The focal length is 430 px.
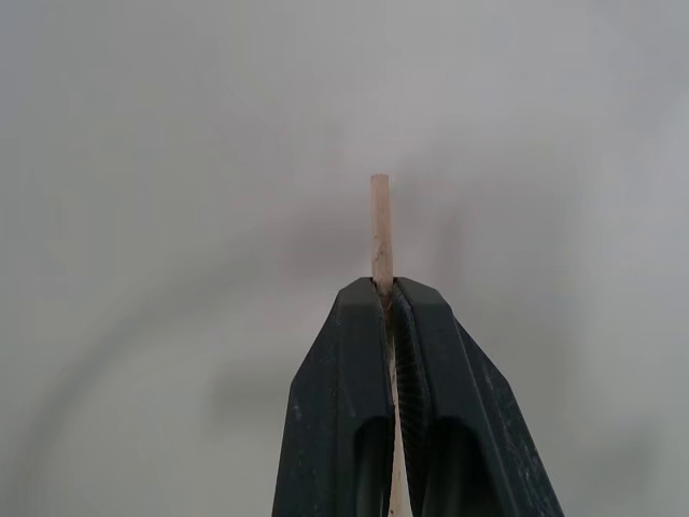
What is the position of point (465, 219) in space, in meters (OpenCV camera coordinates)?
(0.040, -0.013, 0.140)

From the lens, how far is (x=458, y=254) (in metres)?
0.137

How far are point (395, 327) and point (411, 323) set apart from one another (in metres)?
0.012

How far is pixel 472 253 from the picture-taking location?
0.456ft

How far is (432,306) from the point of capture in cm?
7.8

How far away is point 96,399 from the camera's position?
122 millimetres

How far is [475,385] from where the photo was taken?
0.213ft

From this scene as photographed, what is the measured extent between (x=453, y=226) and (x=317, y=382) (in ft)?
0.286

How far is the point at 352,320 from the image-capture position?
74 mm

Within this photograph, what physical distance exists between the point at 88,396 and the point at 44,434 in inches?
0.60

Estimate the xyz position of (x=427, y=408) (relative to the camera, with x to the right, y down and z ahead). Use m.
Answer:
(0.012, 0.022, 0.063)

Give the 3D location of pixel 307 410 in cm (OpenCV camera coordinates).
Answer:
(-0.6, 2.3, 6.3)

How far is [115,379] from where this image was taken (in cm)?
12.4

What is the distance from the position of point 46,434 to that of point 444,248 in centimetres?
12.9

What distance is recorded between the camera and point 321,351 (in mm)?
72

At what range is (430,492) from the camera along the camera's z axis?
6.6cm
